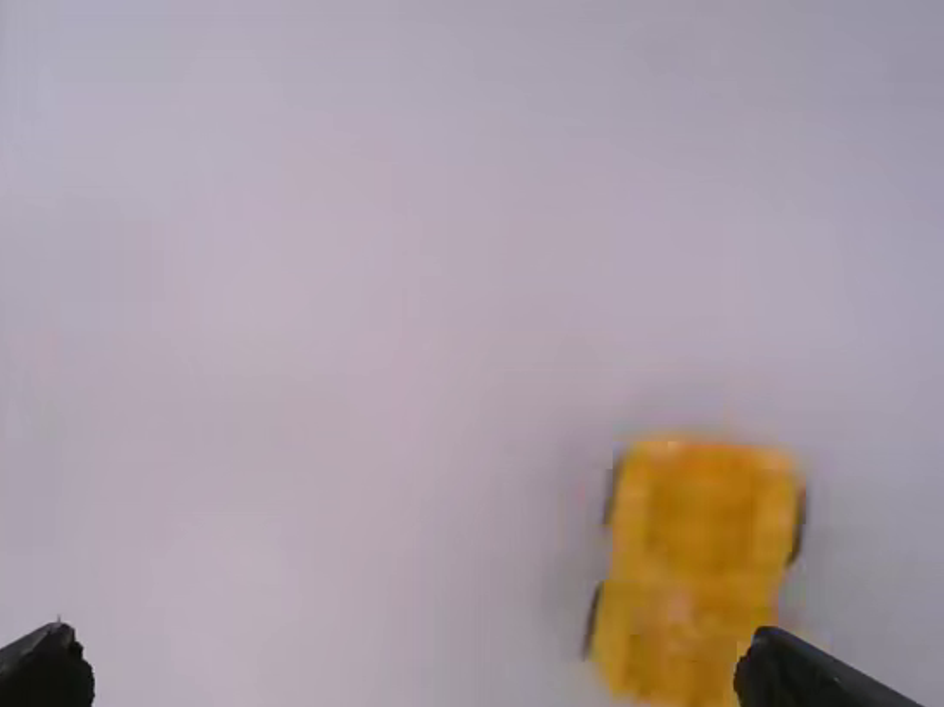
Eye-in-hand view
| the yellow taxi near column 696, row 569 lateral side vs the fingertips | right |
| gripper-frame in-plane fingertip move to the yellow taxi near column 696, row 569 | right by 10 cm, down by 7 cm |
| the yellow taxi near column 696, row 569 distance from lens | 22 cm |
